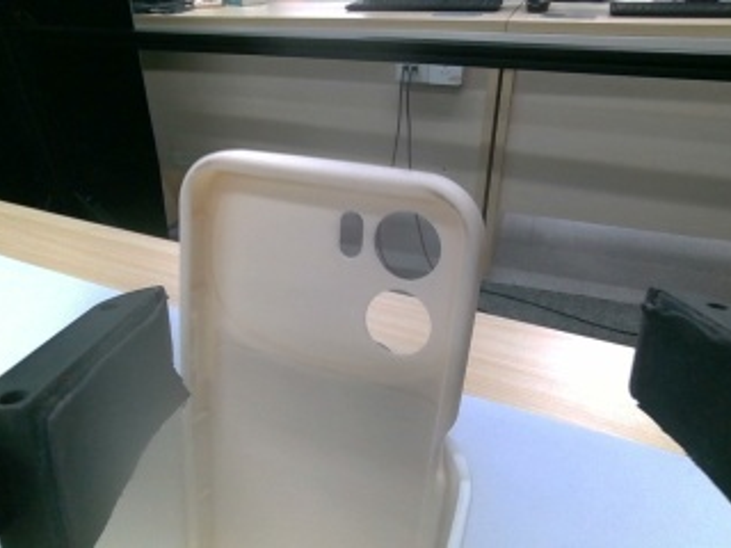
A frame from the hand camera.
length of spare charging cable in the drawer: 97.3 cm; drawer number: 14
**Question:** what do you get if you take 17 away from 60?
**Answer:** taking 17 away from 60 leaves 43.

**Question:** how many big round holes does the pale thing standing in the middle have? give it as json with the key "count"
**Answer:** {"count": 2}

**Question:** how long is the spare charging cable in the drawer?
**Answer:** the spare charging cable in the drawer is 97.3 cm long.

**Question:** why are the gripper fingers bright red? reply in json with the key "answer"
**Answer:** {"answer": "the gripper fingers aren't bright red, they're black"}

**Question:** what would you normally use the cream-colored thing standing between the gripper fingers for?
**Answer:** it's a phone case, so it's normally used to protect a phone from bumps and scratches.

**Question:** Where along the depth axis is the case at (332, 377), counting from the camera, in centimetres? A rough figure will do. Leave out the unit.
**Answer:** 14

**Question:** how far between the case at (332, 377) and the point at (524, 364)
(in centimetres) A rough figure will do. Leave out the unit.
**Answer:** 22

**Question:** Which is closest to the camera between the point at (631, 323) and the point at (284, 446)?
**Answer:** point at (284, 446)

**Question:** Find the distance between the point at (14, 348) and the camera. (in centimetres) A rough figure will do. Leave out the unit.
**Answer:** 32

